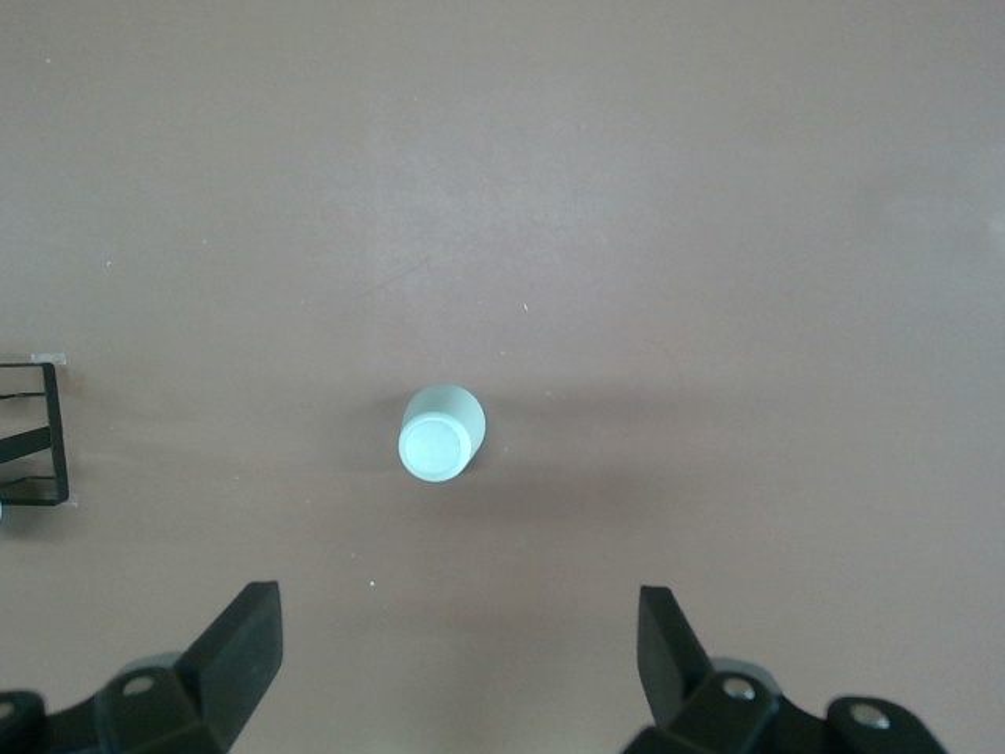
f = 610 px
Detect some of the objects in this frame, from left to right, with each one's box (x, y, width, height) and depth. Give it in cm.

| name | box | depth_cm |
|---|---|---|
| black metal rack | [0, 363, 69, 143] | 55.4 |
| light blue cup | [399, 383, 86, 99] | 46.6 |

